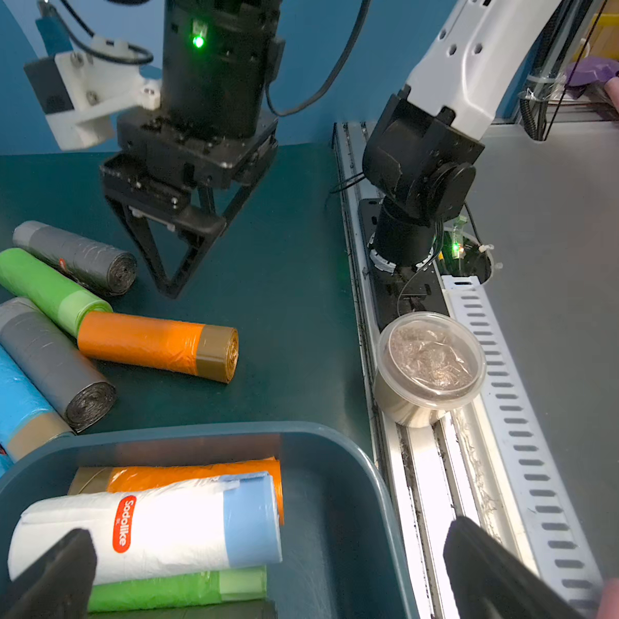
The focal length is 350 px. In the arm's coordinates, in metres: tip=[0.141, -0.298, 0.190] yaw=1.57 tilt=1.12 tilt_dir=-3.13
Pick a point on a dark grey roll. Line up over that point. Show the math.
Dark grey roll: pixel (62, 372)
Spot straight below the gripper: (271, 568)
Error right in the image ≈ -0.173 m
Error up in the image ≈ 0.133 m
Image right, in the arm's axes = (cos(yaw), sin(yaw)) = (cos(1.57), sin(1.57)) = (0.001, 1.000)
Image up, in the arm's axes = (-sin(yaw), cos(yaw)) = (-1.000, 0.001)
Move = error right × image right + error up × image up = -0.173 × (0.001, 1.000) + 0.133 × (-1.000, 0.001) = (-0.133, -0.173) m
Goal = tip + move = (0.141, -0.298) + (-0.133, -0.173) = (0.008, -0.471) m
Distance to move = √((-0.133)² + (-0.173)²) = 0.218 m
Already lined up (within 0.02 m)? 0.218 ≥ 0.02, so no
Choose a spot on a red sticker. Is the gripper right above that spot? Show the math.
Red sticker: pixel (124, 512)
Spot straight below the gripper: (271, 568)
Error right in the image ≈ -0.078 m
Error up in the image ≈ 0.023 m
Image right, in the arm's axes = (cos(yaw), sin(yaw)) = (cos(1.57), sin(1.57)) = (0.001, 1.000)
Image up, in the arm's axes = (-sin(yaw), cos(yaw)) = (-1.000, 0.001)
Move = error right × image right + error up × image up = -0.078 × (0.001, 1.000) + 0.023 × (-1.000, 0.001) = (-0.023, -0.078) m
Goal = tip + move = (0.141, -0.298) + (-0.023, -0.078) = (0.118, -0.376) m
Distance to move = √((-0.023)² + (-0.078)²) = 0.081 m
Lined up (within 0.02 m)? 0.081 ≥ 0.02, so no
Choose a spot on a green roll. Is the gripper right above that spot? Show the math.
Green roll: pixel (24, 276)
Spot straight below the gripper: (271, 568)
Error right in the image ≈ -0.254 m
Error up in the image ≈ 0.245 m
Image right, in the arm's axes = (cos(yaw), sin(yaw)) = (cos(1.57), sin(1.57)) = (0.001, 1.000)
Image up, in the arm's axes = (-sin(yaw), cos(yaw)) = (-1.000, 0.001)
Move = error right × image right + error up × image up = -0.254 × (0.001, 1.000) + 0.245 × (-1.000, 0.001) = (-0.245, -0.254) m
Goal = tip + move = (0.141, -0.298) + (-0.245, -0.254) = (-0.104, -0.552) m
Distance to move = √((-0.245)² + (-0.254)²) = 0.353 m
Lined up (within 0.02 m)? 0.353 ≥ 0.02, so no
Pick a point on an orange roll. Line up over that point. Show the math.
Orange roll: pixel (193, 349)
Spot straight below the gripper: (271, 568)
Error right in the image ≈ -0.066 m
Error up in the image ≈ 0.154 m
Image right, in the arm's axes = (cos(yaw), sin(yaw)) = (cos(1.57), sin(1.57)) = (0.001, 1.000)
Image up, in the arm's axes = (-sin(yaw), cos(yaw)) = (-1.000, 0.001)
Move = error right × image right + error up × image up = -0.066 × (0.001, 1.000) + 0.154 × (-1.000, 0.001) = (-0.154, -0.066) m
Goal = tip + move = (0.141, -0.298) + (-0.154, -0.066) = (-0.013, -0.364) m
Distance to move = √((-0.154)² + (-0.066)²) = 0.168 m
Already lined up (within 0.02 m)? 0.168 ≥ 0.02, so no
